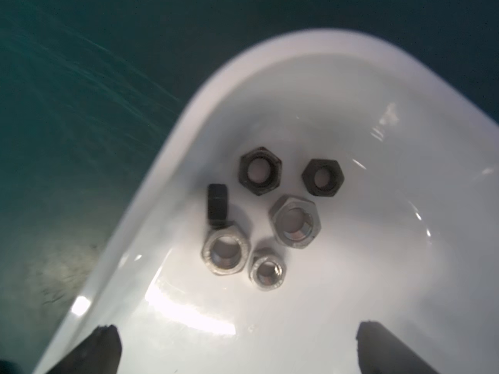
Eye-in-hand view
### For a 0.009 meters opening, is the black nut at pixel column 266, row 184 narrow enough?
no

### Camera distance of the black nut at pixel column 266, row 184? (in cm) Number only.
13.2

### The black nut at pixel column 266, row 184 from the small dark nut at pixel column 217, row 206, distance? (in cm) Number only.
2.7

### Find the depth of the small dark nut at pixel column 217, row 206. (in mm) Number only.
131

